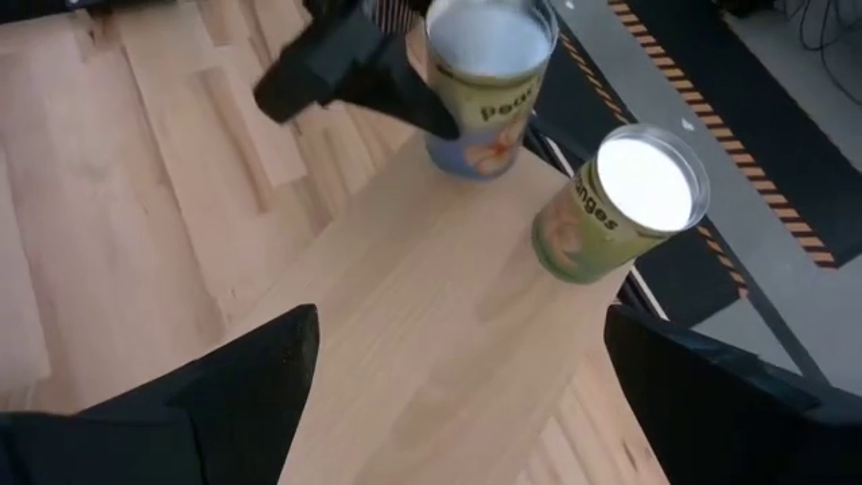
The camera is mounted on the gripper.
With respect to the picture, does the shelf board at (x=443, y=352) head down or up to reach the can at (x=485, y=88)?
up

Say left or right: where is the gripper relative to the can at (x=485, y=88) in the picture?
left

